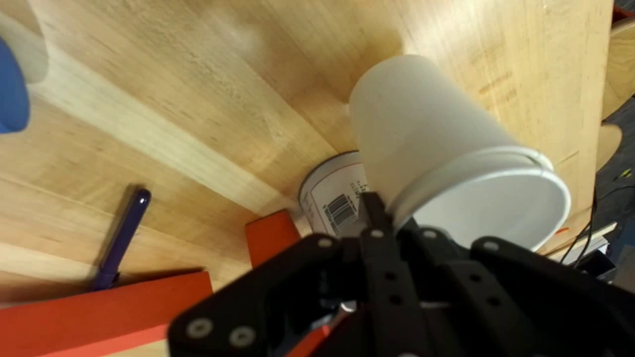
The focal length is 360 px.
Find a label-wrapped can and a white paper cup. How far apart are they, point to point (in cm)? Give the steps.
Label-wrapped can: pixel (330, 193), depth ≈ 24.6 cm
White paper cup: pixel (431, 119), depth ≈ 16.1 cm
Offset across the image ≈ 5.6 cm
Depth offset = 24.6 − 16.1 = 8.5 cm
Total distance = √(offset across the image² + depth offset²) = √(5.6² + 8.5²) = 10.2 cm
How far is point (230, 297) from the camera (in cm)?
9.3
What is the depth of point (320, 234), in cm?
12.2
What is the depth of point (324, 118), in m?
0.23
